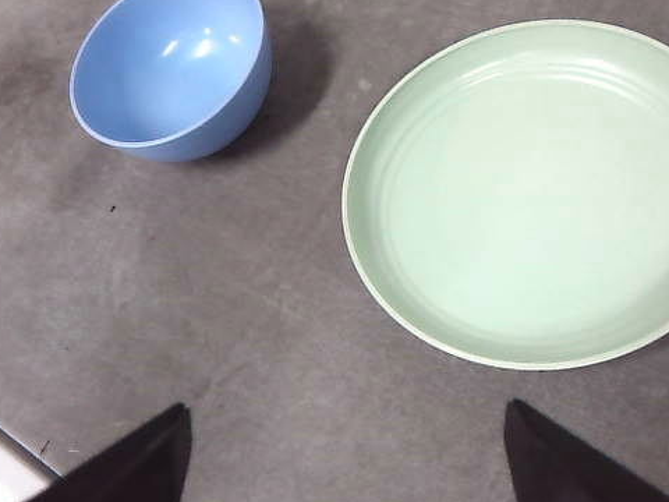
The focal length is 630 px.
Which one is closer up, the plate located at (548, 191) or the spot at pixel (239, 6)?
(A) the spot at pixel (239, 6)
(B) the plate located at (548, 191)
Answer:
(B)
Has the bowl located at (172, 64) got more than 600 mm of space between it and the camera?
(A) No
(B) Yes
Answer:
(A)
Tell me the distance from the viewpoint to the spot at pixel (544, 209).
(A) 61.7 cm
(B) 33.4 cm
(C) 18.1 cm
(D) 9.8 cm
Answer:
(B)
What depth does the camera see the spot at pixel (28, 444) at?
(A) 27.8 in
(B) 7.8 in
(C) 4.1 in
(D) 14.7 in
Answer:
(D)
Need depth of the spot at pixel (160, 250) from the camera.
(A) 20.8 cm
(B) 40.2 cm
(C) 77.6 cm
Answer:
(B)
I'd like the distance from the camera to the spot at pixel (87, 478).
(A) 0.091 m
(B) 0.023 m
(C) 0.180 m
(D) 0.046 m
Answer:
(A)
